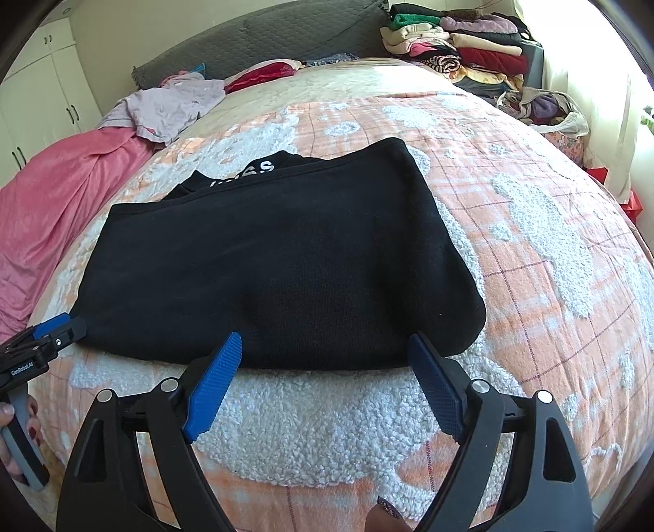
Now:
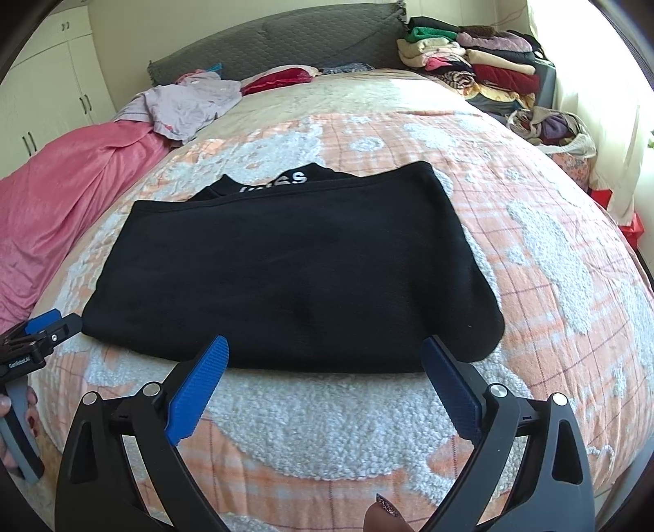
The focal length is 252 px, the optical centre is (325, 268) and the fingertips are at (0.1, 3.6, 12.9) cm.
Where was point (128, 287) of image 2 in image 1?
[102, 290]
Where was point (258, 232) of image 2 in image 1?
[220, 224]
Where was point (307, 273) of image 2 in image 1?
[261, 262]
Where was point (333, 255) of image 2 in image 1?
[290, 242]
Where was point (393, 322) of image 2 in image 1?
[352, 312]
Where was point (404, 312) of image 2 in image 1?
[365, 300]
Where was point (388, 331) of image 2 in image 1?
[346, 321]
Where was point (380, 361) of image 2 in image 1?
[336, 356]
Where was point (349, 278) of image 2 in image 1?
[304, 265]
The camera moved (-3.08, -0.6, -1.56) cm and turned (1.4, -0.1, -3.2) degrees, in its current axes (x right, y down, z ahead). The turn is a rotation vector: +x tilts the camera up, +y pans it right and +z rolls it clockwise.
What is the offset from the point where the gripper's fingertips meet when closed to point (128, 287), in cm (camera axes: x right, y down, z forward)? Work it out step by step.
In image 1: (102, 290)
Lens distortion: too large to triangulate
Depth by eye ≈ 20.8 cm
Right of the camera ≈ -21.0 cm
Down from the camera ≈ 1.9 cm
From the fingertips = (right, down, depth) − fingertips = (-21.0, 1.9, 20.8) − (0.1, 3.6, 12.9) = (-21.1, -1.7, 7.9) cm
Between the fingers? no
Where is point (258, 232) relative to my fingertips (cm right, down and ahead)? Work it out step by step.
In image 1: (220, 224)
Lens distortion: too large to triangulate
Depth by eye ≈ 23.8 cm
Right of the camera ≈ -6.5 cm
Down from the camera ≈ -3.6 cm
From the fingertips = (right, down, depth) − fingertips = (-6.5, -3.6, 23.8) − (0.1, 3.6, 12.9) = (-6.6, -7.2, 10.9) cm
Between the fingers? no
